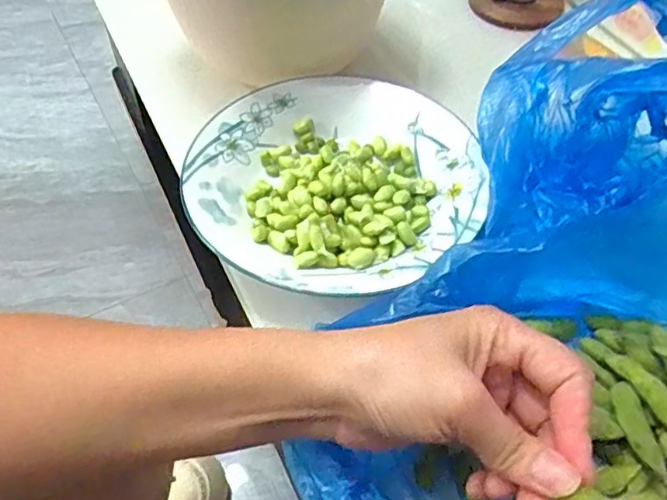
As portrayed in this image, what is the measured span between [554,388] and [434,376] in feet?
0.172

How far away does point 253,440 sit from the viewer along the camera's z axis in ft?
0.835

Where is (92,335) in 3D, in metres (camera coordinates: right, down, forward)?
(-0.107, 0.038, 0.260)

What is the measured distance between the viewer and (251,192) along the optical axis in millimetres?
394

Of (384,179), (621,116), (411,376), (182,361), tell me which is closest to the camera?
(411,376)

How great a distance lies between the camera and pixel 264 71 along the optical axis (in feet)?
1.497

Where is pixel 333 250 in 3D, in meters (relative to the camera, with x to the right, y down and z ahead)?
(0.000, 0.000, 0.354)

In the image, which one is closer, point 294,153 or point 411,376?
point 411,376

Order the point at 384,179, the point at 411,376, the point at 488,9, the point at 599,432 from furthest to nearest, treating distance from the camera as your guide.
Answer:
the point at 488,9 > the point at 384,179 > the point at 599,432 > the point at 411,376

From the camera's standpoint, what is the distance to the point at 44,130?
1.048 meters

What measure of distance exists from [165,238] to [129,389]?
68.4 cm

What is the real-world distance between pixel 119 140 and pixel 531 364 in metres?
0.940

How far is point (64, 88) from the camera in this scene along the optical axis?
3.616 ft

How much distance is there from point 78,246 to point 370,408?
78.7 cm

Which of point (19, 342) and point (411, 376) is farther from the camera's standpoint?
point (19, 342)

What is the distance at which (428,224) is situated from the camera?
37.6 cm

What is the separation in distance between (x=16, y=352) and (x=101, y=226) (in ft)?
2.320

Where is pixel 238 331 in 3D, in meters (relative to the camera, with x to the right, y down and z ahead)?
(-0.041, 0.035, 0.255)

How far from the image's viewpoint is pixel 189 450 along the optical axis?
9.88 inches

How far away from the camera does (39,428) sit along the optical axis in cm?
23.9

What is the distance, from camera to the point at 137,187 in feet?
3.207

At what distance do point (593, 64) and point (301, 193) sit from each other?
190 millimetres

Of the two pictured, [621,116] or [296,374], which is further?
[621,116]
